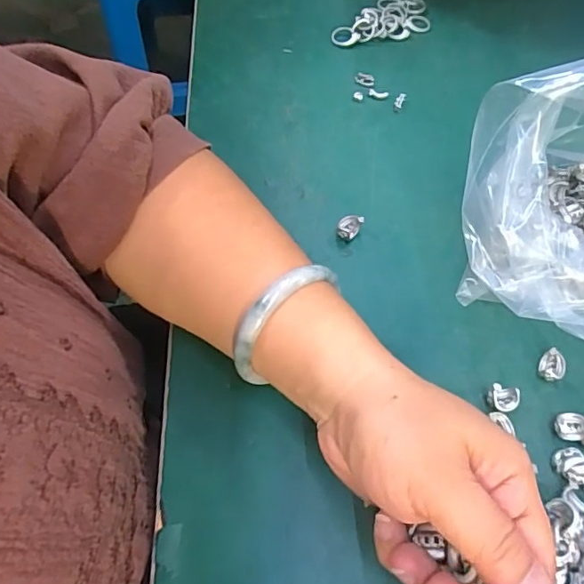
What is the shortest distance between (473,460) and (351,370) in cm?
5.8

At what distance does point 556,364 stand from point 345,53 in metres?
0.309

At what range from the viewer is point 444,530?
18.7 cm

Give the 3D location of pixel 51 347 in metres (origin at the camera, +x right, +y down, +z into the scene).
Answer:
(-0.094, 0.020, 0.217)

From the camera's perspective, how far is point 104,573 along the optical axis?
0.222 m

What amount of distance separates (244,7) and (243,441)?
1.222 feet

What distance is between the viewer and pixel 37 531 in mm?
192

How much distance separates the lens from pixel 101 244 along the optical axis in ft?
0.872

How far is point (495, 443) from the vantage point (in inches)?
7.80

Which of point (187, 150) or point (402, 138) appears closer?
point (187, 150)

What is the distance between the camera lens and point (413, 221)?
1.125ft

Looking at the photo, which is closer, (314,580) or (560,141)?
(314,580)

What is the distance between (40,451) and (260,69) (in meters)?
0.328

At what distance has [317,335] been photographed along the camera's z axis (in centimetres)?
22.8

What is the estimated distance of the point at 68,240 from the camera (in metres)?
0.260

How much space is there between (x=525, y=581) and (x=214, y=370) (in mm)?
180

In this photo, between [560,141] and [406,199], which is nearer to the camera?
[560,141]

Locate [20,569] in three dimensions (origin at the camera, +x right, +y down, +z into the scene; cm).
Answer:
(-8.5, 8.7, 18.6)

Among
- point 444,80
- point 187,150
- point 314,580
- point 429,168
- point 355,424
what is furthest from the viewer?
point 444,80

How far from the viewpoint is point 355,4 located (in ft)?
1.461

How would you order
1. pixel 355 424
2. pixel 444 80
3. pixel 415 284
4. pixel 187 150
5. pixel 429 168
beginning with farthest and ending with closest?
pixel 444 80 → pixel 429 168 → pixel 415 284 → pixel 187 150 → pixel 355 424

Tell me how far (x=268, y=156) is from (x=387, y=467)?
0.245 m

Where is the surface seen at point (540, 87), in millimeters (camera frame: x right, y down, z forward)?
(117, -97, 215)
